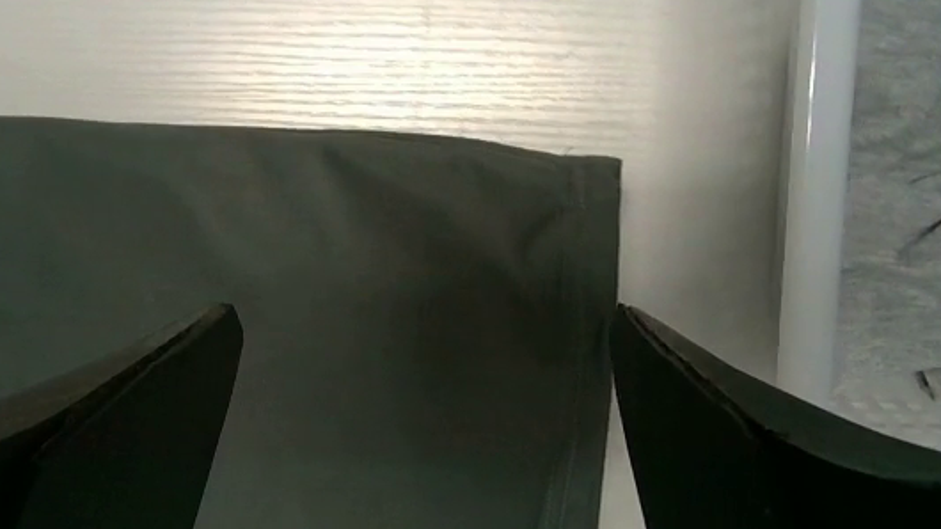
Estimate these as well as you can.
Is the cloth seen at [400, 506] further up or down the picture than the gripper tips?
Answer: down
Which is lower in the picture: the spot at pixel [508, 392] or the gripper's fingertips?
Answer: the spot at pixel [508, 392]
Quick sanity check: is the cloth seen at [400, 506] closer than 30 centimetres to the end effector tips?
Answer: yep
